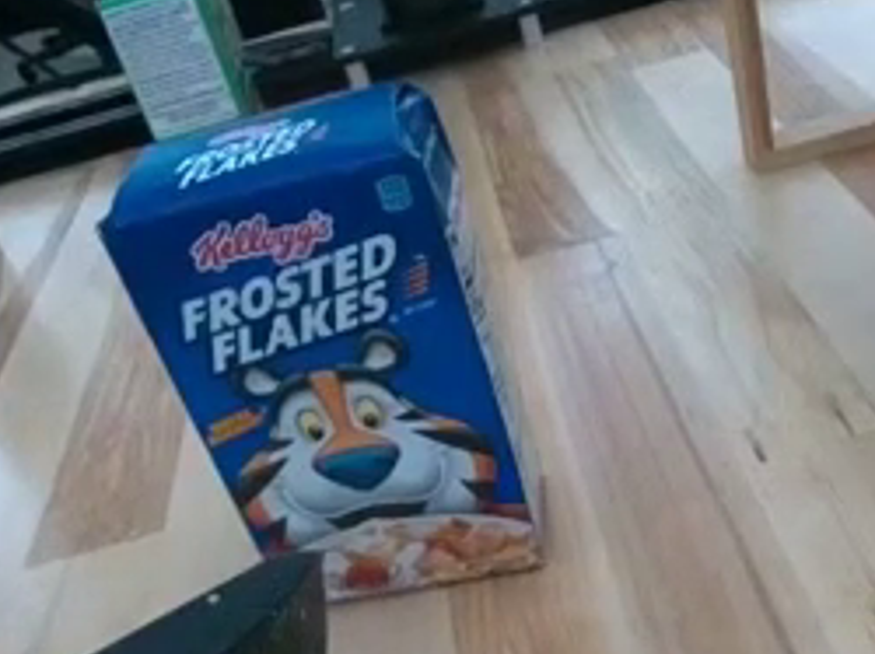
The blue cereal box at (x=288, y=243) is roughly 3.0 inches across.
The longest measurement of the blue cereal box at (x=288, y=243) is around 5.0 inches.
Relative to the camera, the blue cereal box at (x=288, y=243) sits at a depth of 9.9 inches.
